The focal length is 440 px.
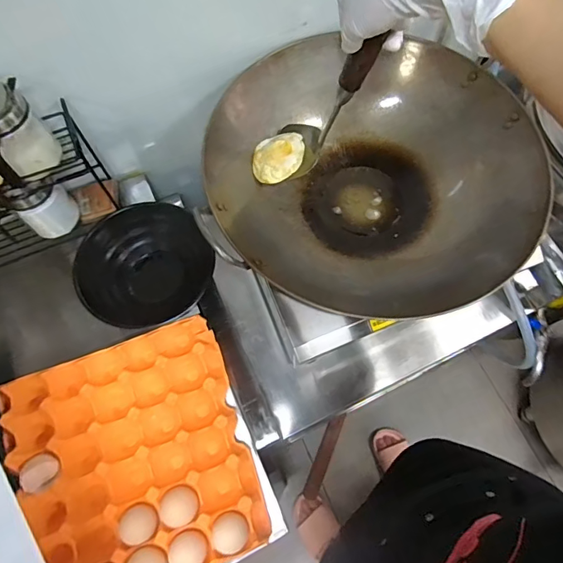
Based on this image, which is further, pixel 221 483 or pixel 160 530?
pixel 221 483

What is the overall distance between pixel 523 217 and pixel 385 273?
0.654 ft

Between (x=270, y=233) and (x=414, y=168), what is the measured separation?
26.2cm

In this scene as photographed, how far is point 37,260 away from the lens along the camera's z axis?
3.006 ft

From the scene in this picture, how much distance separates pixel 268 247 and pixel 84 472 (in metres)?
0.381

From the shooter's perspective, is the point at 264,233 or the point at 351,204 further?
the point at 351,204

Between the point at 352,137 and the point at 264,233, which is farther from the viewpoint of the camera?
the point at 352,137

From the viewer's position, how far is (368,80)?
69.5 cm

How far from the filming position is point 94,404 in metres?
0.609

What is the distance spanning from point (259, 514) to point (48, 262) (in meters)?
0.664

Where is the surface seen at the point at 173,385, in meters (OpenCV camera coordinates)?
(-0.148, 0.143, 0.642)

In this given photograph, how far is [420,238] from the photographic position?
25.95 inches

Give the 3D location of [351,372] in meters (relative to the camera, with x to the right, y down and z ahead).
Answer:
(0.126, 0.156, 0.778)

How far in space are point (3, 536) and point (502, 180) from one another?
663 millimetres

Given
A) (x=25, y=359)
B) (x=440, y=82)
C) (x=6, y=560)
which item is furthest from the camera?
(x=25, y=359)

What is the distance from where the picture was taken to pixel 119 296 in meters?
0.669

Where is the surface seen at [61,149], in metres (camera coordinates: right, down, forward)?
(-0.301, -0.185, 0.620)

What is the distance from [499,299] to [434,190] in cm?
27.3

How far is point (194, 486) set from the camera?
0.572 metres

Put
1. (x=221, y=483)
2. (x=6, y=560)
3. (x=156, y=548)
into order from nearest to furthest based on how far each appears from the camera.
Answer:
(x=6, y=560) < (x=156, y=548) < (x=221, y=483)

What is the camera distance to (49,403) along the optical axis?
1.996ft

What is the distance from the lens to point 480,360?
1381mm

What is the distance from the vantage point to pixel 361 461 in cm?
131.2
